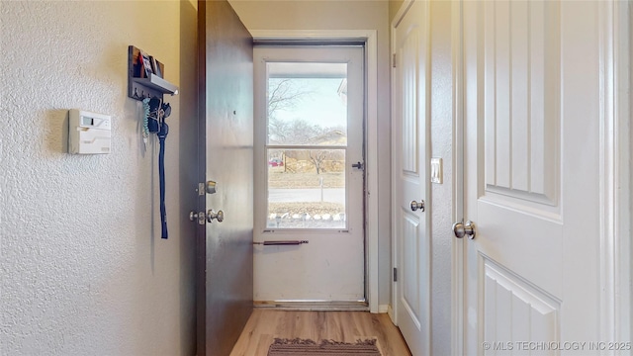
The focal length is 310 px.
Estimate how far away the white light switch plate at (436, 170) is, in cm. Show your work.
Endpoints: (436, 157), (437, 183)
Actual span ≈ 11.6 cm
Span in pixels = √((437 − 436)² + (183 − 157)²) = 26 px
Distance = focal length × actual span / span in pixels = 310 × 11.6 / 26 = 138.3 cm
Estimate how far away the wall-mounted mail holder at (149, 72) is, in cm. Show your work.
Endpoints: (137, 47), (137, 100)
Actual span ≈ 19.2 cm
Span in pixels = 100 − 47 = 53 px
Distance = focal length × actual span / span in pixels = 310 × 19.2 / 53 = 112.3 cm
